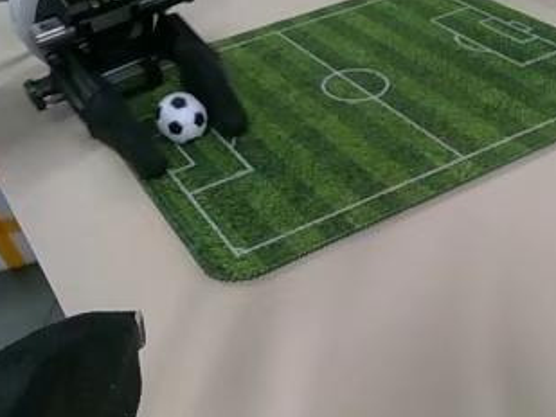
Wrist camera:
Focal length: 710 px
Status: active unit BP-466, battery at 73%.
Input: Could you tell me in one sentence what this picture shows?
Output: A black robotic gripper is positioned around a small black and white ball on a green mat printed like a soccer field, which lies on a pale tabletop.
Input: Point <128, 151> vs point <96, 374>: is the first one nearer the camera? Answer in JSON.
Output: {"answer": false}
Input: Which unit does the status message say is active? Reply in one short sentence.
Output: The active unit is BP-466.
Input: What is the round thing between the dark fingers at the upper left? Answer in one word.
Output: Ball
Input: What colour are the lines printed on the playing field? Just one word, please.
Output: White
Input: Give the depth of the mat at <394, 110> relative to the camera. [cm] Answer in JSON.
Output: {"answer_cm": 33.2}
